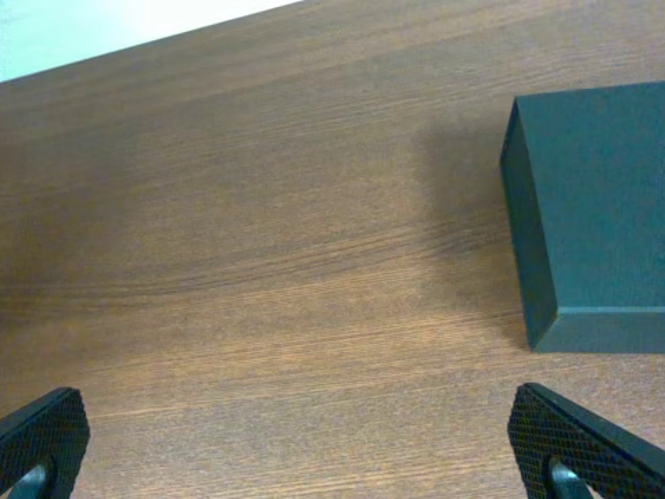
left or right from the gripper to the box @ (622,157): right
forward reach from the fingertips to the box (meters): 0.233
